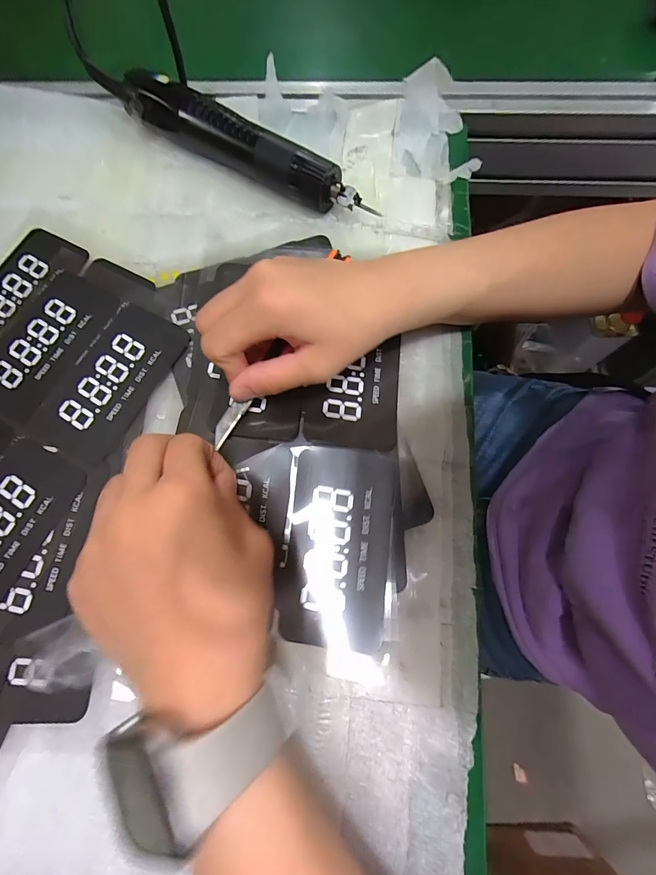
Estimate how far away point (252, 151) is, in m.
0.276
